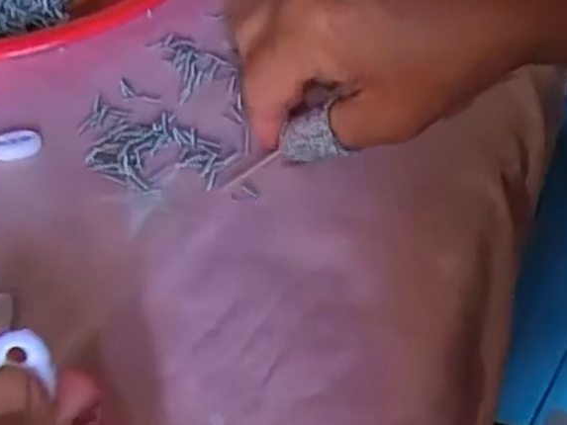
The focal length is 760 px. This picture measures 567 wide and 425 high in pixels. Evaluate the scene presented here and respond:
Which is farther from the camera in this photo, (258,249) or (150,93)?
(150,93)

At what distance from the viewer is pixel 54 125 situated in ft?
1.169

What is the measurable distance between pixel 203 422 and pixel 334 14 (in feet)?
0.485

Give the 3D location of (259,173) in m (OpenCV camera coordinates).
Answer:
(-0.010, -0.017, 0.331)

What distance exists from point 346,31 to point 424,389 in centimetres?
12.9

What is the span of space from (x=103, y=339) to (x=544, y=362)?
0.498 metres

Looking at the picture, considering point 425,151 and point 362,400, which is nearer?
point 362,400

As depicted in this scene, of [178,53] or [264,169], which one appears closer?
[264,169]

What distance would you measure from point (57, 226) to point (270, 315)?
0.100 m

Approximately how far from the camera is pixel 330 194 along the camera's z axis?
31.9 centimetres

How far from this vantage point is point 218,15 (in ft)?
1.372

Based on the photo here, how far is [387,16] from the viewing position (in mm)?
267

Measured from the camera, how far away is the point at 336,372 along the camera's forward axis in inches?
10.35

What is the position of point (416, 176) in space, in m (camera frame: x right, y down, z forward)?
(0.057, -0.015, 0.324)

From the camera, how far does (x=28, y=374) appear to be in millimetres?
201

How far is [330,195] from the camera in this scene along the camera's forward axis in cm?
31.8

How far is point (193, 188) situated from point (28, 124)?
9.0 centimetres

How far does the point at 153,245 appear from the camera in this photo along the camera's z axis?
309mm

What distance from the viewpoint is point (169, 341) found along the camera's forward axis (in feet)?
0.906

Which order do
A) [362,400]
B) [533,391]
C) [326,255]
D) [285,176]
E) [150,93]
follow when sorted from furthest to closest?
[533,391], [150,93], [285,176], [326,255], [362,400]

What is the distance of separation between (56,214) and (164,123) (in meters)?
0.066

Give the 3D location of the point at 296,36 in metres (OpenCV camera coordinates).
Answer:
(0.005, -0.063, 0.273)

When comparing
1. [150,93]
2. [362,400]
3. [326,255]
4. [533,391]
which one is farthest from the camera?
[533,391]
